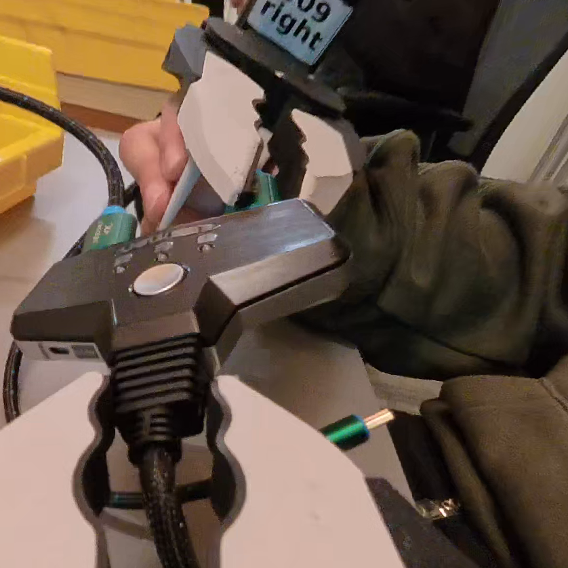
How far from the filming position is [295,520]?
8.1cm

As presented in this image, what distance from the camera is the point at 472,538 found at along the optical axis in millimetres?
286

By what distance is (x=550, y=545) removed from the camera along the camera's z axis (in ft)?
0.835

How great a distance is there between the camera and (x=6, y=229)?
0.393 meters

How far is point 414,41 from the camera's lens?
1.192 m

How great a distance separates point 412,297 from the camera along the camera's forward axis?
382 mm

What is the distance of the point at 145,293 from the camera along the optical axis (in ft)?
0.490

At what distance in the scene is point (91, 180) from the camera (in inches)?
20.48

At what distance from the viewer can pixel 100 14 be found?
75.2cm
